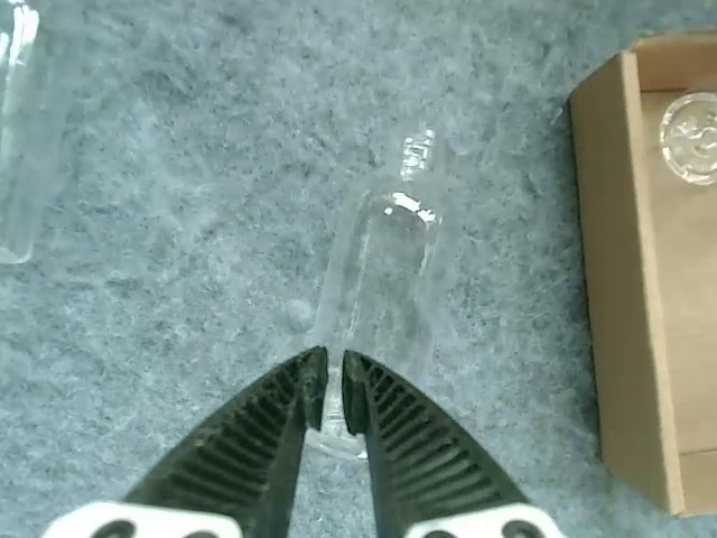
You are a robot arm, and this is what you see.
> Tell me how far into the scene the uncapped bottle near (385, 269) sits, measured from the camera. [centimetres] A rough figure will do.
20 cm
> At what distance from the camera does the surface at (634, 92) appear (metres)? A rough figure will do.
0.16 m
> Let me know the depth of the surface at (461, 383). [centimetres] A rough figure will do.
20 cm
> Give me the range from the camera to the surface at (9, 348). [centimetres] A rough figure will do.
19 cm
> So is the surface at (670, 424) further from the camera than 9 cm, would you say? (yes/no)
Yes
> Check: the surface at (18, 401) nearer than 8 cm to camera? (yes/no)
No
